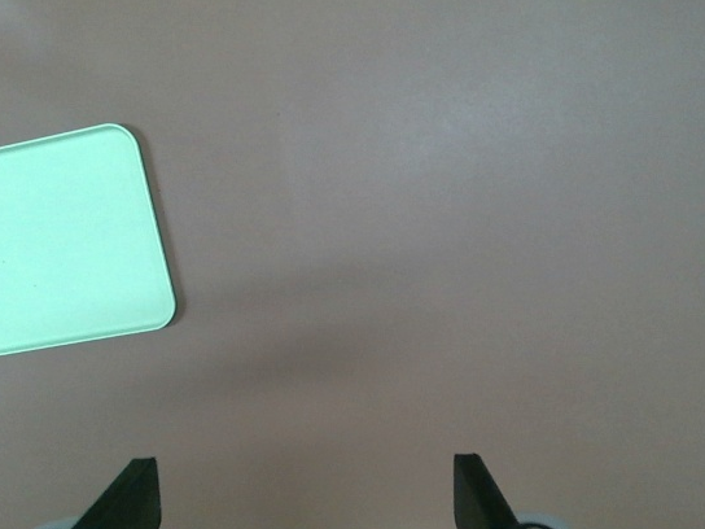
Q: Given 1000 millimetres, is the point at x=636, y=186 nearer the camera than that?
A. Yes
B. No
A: A
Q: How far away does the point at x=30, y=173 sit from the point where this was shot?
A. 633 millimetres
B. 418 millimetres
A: A
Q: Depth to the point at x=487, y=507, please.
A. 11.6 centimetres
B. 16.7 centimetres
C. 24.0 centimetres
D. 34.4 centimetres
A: A
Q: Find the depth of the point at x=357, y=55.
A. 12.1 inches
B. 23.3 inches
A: B
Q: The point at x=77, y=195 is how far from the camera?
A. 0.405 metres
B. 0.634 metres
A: B
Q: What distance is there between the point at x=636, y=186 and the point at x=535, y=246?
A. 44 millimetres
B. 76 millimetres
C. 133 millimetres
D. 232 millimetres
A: C
